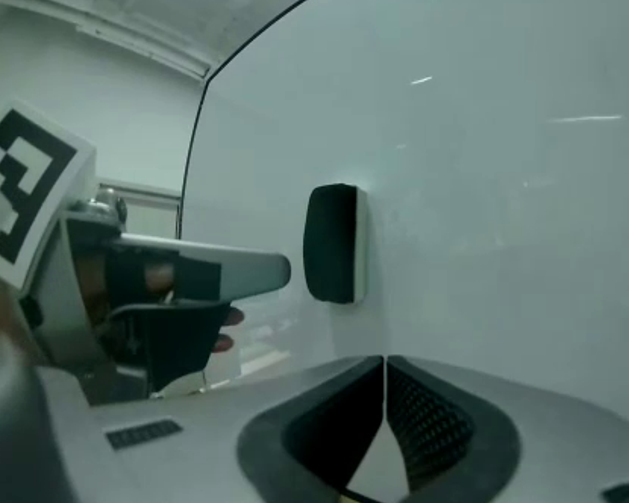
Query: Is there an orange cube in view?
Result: nope
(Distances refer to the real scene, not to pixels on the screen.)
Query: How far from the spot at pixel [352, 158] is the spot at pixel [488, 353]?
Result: 225 mm
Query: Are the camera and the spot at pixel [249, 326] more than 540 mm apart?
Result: nope
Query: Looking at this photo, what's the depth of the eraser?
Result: 206 mm
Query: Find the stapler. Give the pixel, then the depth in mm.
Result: not visible
